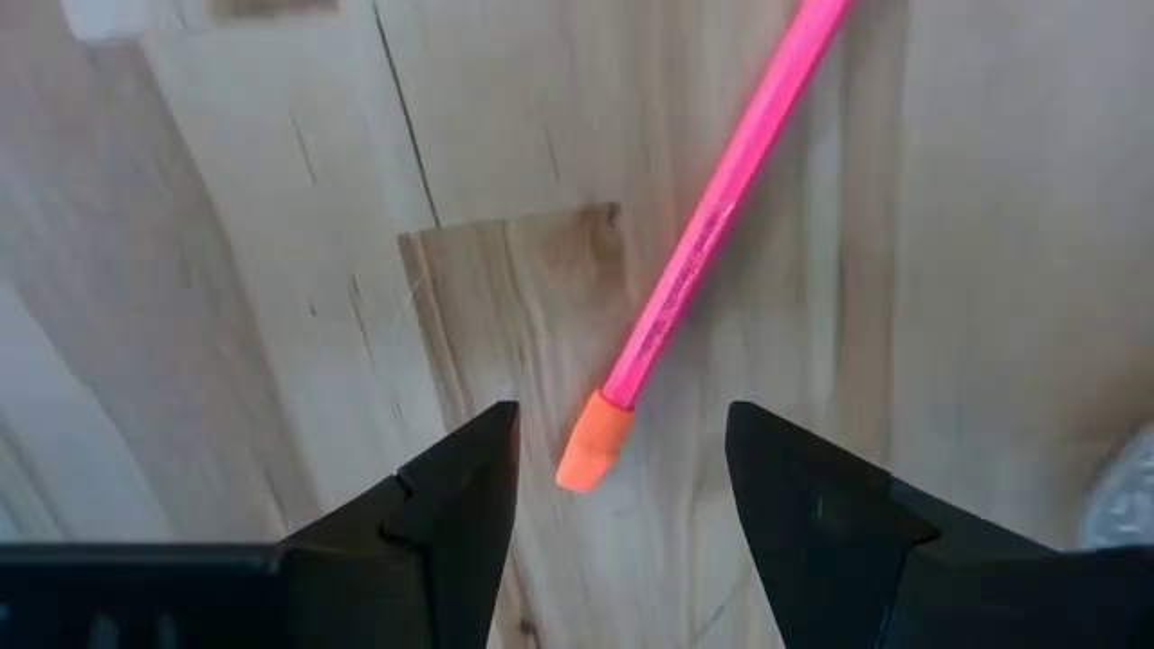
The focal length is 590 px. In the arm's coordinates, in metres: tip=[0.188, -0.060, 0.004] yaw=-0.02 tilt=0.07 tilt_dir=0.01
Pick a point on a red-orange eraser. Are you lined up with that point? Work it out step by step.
Red-orange eraser: pixel (603, 424)
Going straight down, the gripper lands at: (621, 386)
Error right in the picture ~ -0.004 m
Error up in the picture ~ -0.010 m
Picture right, in the arm's axes = (cos(yaw), sin(yaw)) = (cos(-0.02), sin(-0.02)) = (1.000, -0.020)
Picture up, in the arm's axes = (-sin(yaw), cos(yaw)) = (0.020, 1.000)
Move = error right * picture right + error up * picture up = -0.004 * (1.000, -0.020) + (-0.010) * (0.020, 1.000) = (-0.004, -0.010) m
Target = tip + move = (0.188, -0.060) + (-0.004, -0.010) = (0.184, -0.070) m
Distance to move = sqrt((-0.004)**2 + (-0.010)**2) = 0.011 m
Lined up (within 0.02 m)? 0.011 < 0.02, so yes
